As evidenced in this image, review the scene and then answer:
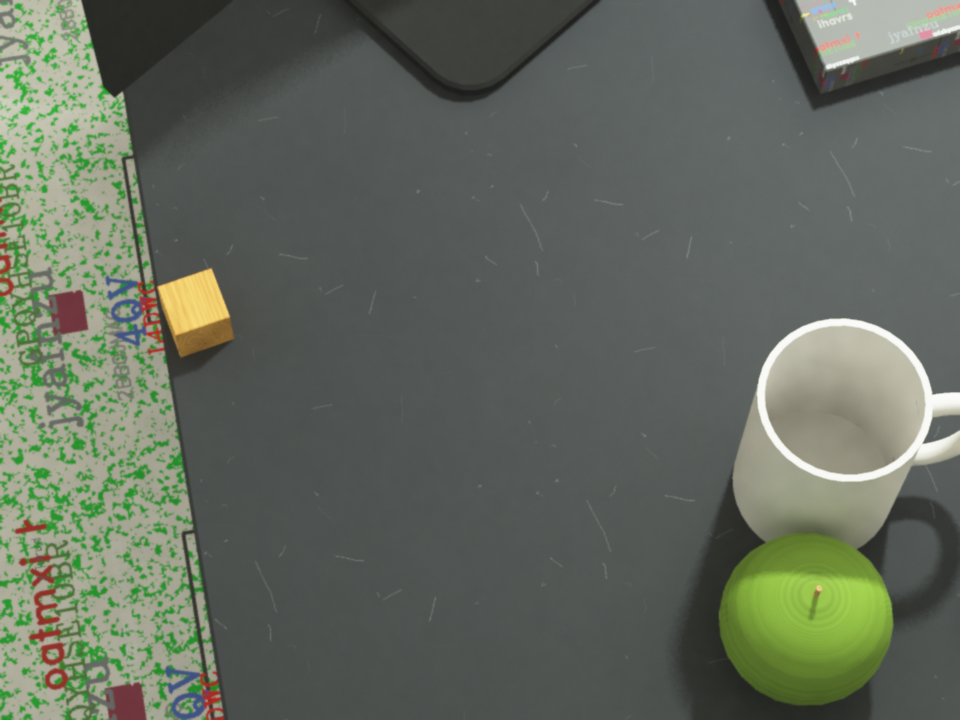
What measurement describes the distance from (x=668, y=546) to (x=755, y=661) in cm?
9.6

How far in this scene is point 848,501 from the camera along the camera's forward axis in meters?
1.165

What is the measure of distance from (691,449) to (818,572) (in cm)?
12.3

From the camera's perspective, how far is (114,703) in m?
1.940

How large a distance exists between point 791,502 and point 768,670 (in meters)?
0.079

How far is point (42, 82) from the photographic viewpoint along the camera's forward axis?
2145mm

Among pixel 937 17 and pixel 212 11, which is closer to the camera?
pixel 212 11

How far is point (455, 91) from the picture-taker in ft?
4.375

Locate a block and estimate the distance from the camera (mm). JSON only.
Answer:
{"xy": [196, 312], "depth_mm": 1257}

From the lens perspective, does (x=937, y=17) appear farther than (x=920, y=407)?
Yes

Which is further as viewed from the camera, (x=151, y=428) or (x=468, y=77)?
(x=151, y=428)

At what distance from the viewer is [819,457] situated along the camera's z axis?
4.125 feet

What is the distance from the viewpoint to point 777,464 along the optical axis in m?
1.159

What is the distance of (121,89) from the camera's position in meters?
1.207

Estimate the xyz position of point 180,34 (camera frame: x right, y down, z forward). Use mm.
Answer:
(-142, -154, 1213)

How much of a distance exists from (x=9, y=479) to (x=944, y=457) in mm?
980

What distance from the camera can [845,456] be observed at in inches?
49.51

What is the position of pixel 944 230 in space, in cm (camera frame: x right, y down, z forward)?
(23.7, -6.6, 131.0)
